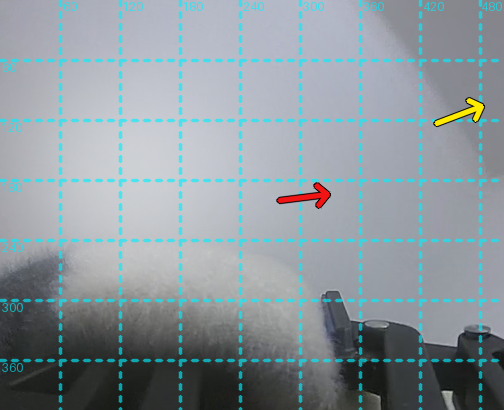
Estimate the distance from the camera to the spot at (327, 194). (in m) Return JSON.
{"estimate_m": 1.59}
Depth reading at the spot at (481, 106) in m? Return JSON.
{"estimate_m": 1.67}
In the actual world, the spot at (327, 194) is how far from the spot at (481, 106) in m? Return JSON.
{"estimate_m": 0.76}
